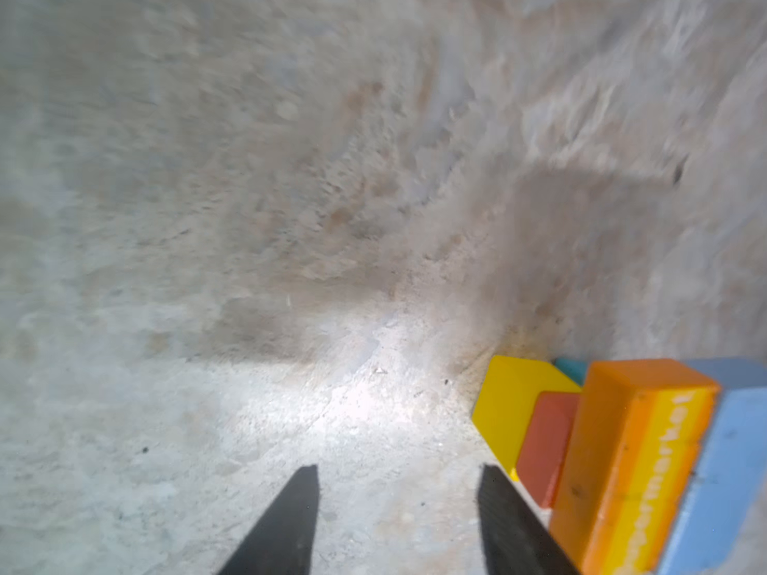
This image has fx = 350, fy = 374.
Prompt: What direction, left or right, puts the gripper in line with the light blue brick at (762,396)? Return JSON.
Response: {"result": "right"}

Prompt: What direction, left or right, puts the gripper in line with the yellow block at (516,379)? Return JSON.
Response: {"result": "right"}

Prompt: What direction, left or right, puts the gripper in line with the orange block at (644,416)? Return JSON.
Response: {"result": "right"}

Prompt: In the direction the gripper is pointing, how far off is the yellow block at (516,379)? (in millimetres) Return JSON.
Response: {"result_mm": 37}

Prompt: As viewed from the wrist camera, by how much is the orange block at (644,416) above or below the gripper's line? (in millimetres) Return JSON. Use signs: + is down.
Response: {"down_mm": -26}

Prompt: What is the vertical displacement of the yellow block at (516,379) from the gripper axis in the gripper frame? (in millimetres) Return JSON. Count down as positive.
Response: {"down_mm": -2}

